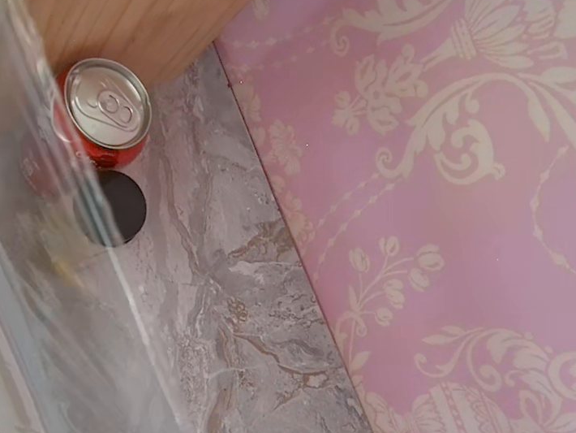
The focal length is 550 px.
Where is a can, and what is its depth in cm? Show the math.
Position in the image: (107, 109)
Edges: (75, 143), (134, 75)
Size in pixels = √((134 − 75)² + (143 − 75)²) = 90 px
Real size ≈ 5.6 cm
Distance = focal length × real size ÷ size in pixels = 550 × 5.6 ÷ 90 = 34.2 cm
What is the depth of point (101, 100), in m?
0.33
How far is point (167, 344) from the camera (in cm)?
45.4
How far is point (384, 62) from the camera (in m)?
0.42
